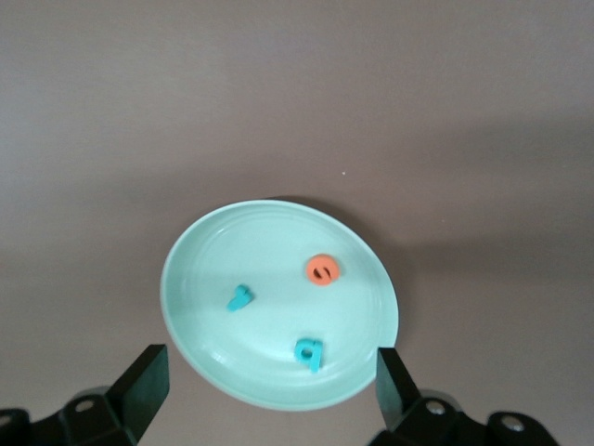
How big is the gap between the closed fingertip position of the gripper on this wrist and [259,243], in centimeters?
14.5

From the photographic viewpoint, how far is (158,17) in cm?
25.8

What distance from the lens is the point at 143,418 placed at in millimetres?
126

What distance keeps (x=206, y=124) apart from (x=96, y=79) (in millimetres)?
98

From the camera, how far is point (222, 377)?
340 millimetres

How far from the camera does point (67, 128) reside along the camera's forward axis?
0.996 ft

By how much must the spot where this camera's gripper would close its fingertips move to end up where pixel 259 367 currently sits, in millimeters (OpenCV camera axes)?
(-27, 78, 180)

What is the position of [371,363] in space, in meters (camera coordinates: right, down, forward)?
(0.061, 0.118, 0.303)

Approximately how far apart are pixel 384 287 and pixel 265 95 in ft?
0.557

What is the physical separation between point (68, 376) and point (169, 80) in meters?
0.361

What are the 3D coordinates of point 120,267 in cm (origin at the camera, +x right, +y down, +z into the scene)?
(-17.2, 4.1, 34.3)

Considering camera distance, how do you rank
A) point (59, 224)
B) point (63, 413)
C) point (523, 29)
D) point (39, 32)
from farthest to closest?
point (59, 224)
point (39, 32)
point (523, 29)
point (63, 413)

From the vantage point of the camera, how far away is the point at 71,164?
1.033ft

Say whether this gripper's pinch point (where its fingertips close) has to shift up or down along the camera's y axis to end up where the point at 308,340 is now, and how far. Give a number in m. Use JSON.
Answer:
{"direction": "down", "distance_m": 0.045}

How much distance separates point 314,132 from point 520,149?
14.2 centimetres

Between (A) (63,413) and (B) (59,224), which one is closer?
(A) (63,413)

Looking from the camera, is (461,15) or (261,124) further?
(261,124)

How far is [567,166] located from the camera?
239 mm

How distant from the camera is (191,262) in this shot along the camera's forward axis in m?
0.312

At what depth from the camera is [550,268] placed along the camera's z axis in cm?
26.4

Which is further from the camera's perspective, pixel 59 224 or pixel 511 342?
pixel 59 224

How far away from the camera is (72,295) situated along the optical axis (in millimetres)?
368

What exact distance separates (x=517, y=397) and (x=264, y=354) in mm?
225

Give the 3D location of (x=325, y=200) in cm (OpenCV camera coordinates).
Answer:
(2.0, -1.9, 28.1)

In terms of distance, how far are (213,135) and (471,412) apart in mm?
328

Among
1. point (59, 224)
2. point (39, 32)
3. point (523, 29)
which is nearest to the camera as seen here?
point (523, 29)

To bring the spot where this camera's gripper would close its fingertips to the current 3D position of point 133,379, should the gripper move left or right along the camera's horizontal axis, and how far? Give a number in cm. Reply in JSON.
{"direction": "left", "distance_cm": 4.5}
